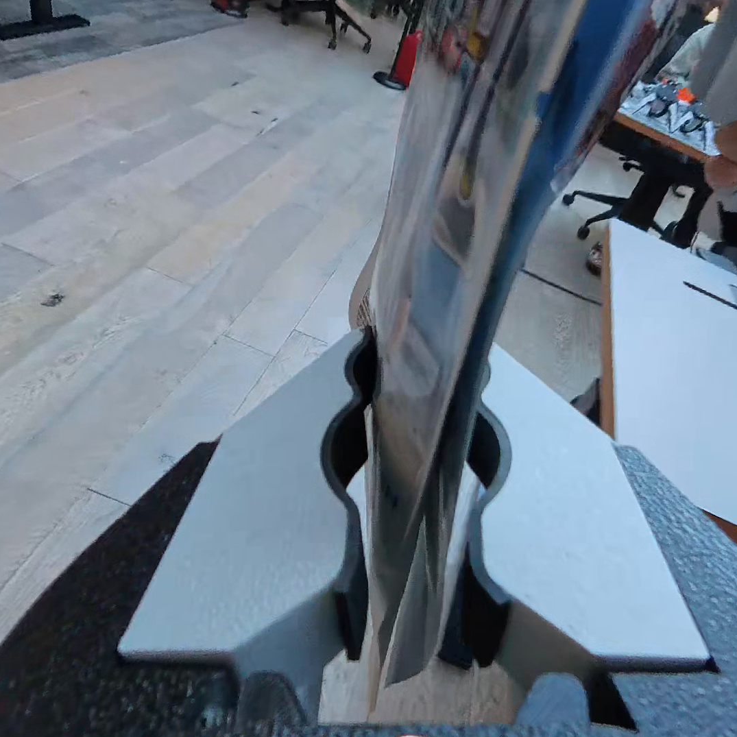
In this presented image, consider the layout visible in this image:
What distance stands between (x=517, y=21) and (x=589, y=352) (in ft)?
7.56

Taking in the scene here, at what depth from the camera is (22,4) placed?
3035 millimetres

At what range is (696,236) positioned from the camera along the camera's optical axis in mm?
2795

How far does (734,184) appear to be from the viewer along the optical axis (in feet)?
0.97

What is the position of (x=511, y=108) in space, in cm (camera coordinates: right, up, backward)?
(1.8, 3.2, -6.9)

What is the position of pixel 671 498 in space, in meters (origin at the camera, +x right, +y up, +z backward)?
(0.047, -0.020, -0.081)

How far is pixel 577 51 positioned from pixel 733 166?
30.5 cm

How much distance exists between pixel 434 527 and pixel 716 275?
1239 millimetres

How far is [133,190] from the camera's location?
2.08 meters

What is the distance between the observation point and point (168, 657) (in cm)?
6.4

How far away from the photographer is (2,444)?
1.23 metres

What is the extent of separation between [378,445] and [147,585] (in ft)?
0.19

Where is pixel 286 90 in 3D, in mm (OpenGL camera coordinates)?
(-445, 1572, -3293)

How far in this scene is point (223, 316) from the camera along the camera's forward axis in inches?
68.06

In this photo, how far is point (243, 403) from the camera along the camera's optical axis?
4.923ft

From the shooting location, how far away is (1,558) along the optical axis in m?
1.07
